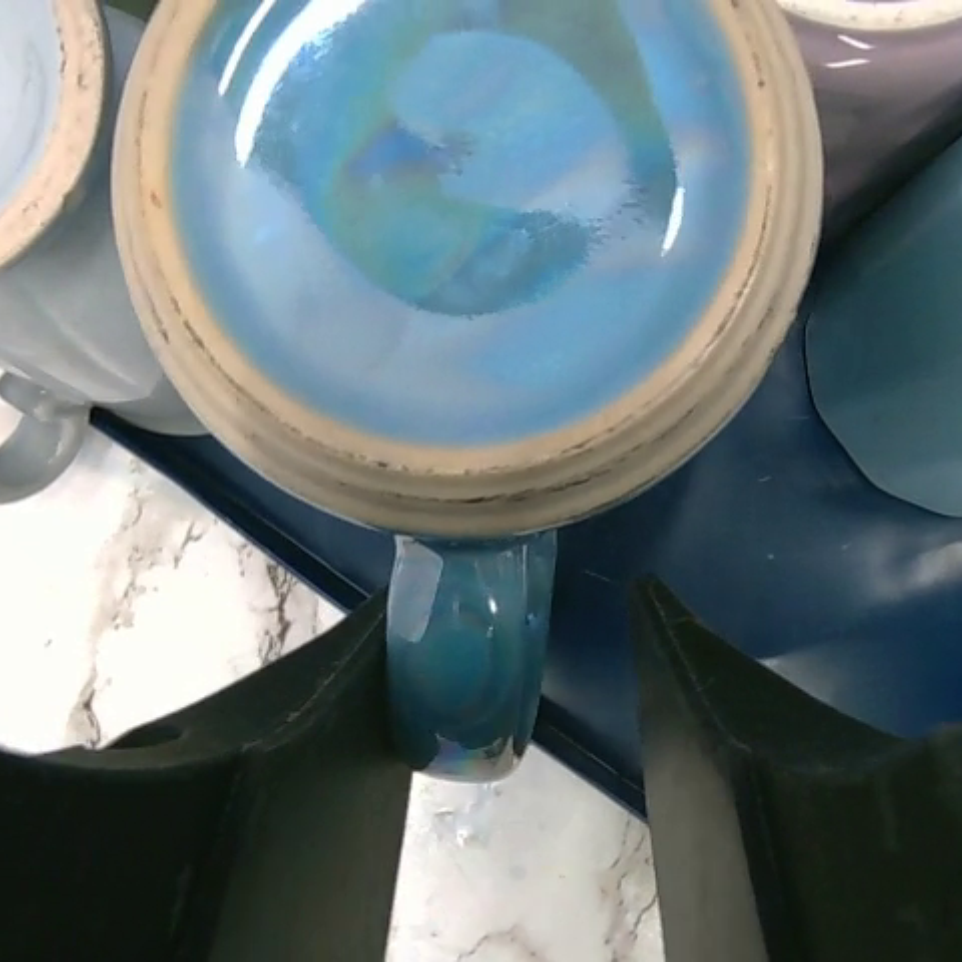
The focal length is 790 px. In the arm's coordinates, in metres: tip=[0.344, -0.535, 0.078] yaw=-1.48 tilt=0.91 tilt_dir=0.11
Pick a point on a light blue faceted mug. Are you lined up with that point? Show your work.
Light blue faceted mug: at (465, 259)
Going straight down, the gripper lands at: (528, 589)
Offset right in the image: about -0.002 m
Offset up in the image: about 0.041 m
Image right, in the arm's axes = (cos(yaw), sin(yaw)) = (cos(-1.48), sin(-1.48)) = (0.091, -0.996)
Image up, in the arm's axes = (-sin(yaw), cos(yaw)) = (0.996, 0.091)
Move = offset right * image right + offset up * image up = -0.002 * (0.091, -0.996) + 0.041 * (0.996, 0.091) = (0.041, 0.006) m
Goal = tip + move = (0.344, -0.535) + (0.041, 0.006) = (0.385, -0.529) m
Length of the move = sqrt(0.041^2 + 0.006^2) = 0.041 m
Lined up (within 0.02 m)? 0.041 >= 0.02, so no
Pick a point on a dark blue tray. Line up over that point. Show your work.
Dark blue tray: at (920, 620)
Going straight down, the gripper lands at: (528, 589)
Offset right in the image: about 0.095 m
Offset up in the image: about -0.013 m
Image right, in the arm's axes = (cos(yaw), sin(yaw)) = (cos(-1.48), sin(-1.48)) = (0.091, -0.996)
Image up, in the arm's axes = (-sin(yaw), cos(yaw)) = (0.996, 0.091)
Move = offset right * image right + offset up * image up = 0.095 * (0.091, -0.996) + (-0.013) * (0.996, 0.091) = (-0.004, -0.096) m
Goal = tip + move = (0.344, -0.535) + (-0.004, -0.096) = (0.340, -0.631) m
Length of the move = sqrt((-0.004)^2 + (-0.096)^2) = 0.096 m
Lined up before the move (within 0.02 m)? 0.096 >= 0.02, so no
